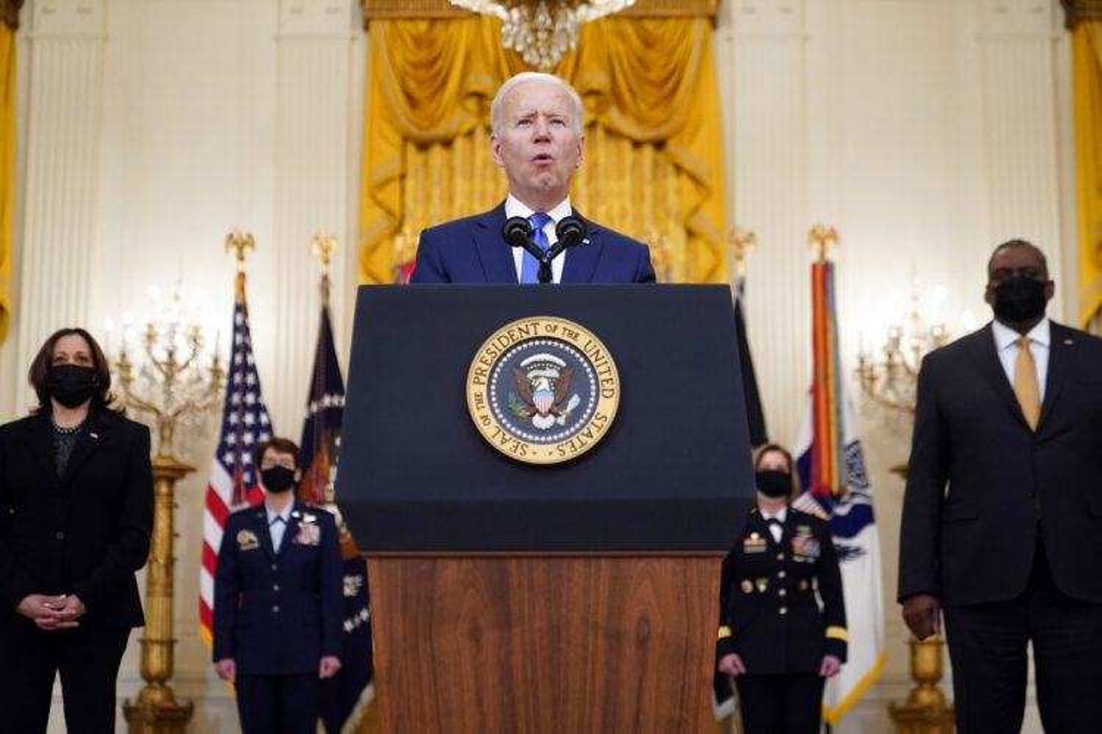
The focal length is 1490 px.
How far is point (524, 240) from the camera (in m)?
2.594
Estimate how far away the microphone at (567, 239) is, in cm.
259.4
